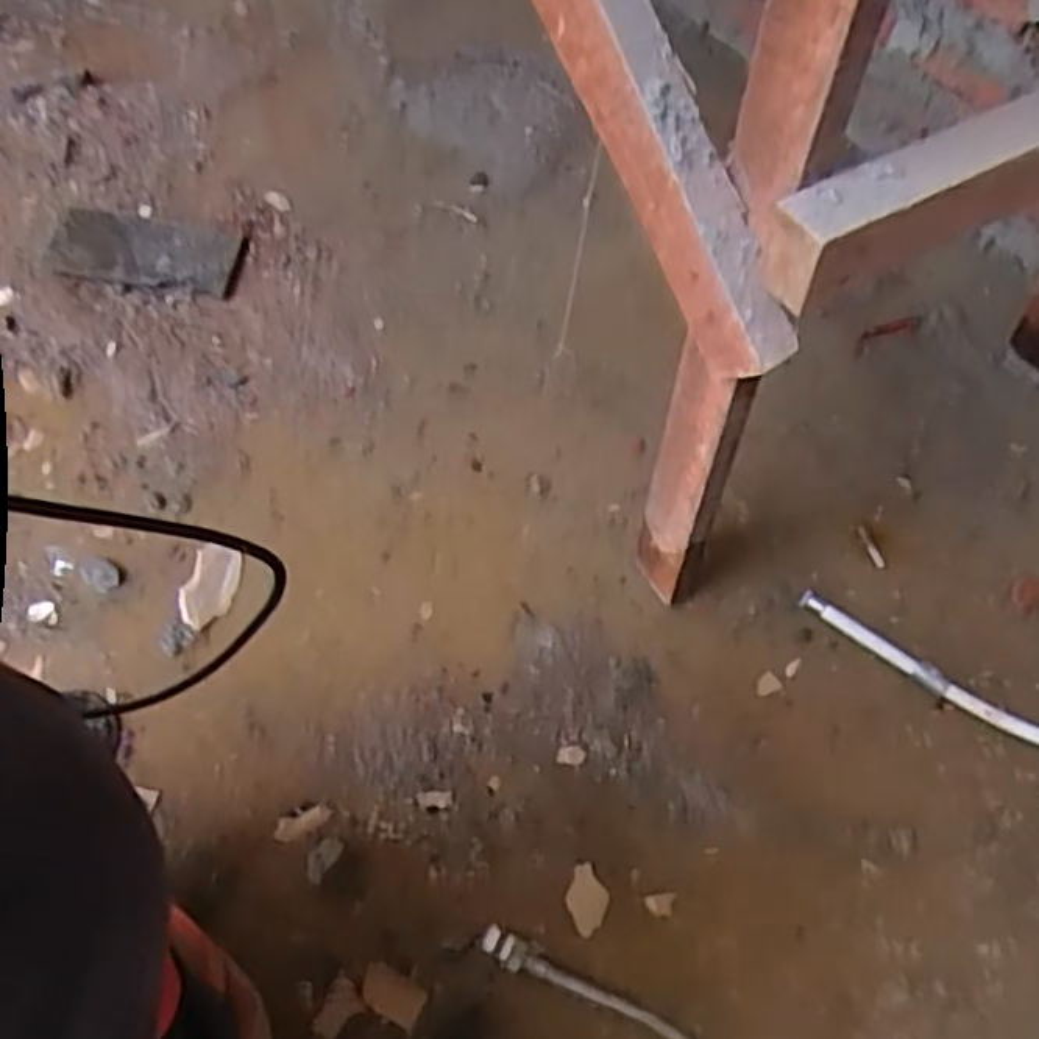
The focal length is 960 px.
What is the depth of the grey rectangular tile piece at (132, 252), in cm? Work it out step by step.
Edge pixels: (51, 238), (236, 268)
Actual size ≈ 19.7 cm
Apparent size = √((236 − 51)² + (268 − 238)²) = 187 px
Distance = focal length × actual size ÷ apparent size = 960 × 19.7 ÷ 187 = 101.1 cm
